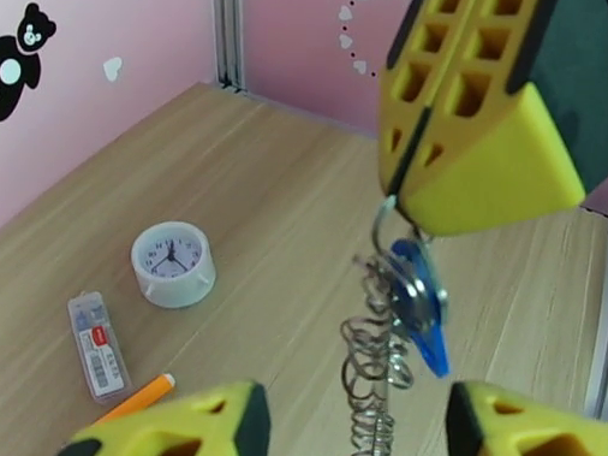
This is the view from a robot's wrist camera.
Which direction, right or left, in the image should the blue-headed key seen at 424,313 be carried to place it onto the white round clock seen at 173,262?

left

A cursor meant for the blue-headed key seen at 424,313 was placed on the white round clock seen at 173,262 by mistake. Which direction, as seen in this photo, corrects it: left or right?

right

